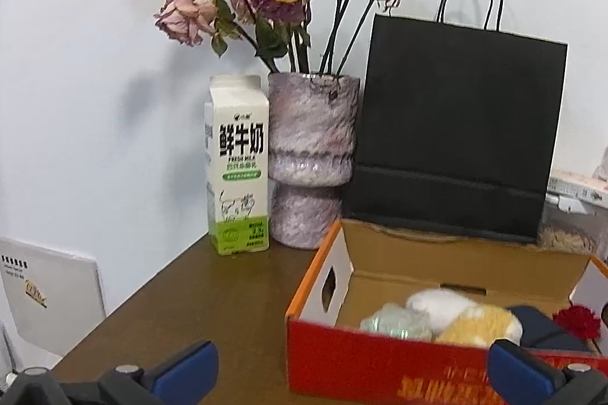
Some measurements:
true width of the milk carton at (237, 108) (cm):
8.0
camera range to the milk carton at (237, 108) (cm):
50.0
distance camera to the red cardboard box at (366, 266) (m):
0.527
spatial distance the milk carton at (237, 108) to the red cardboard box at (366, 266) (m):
0.258
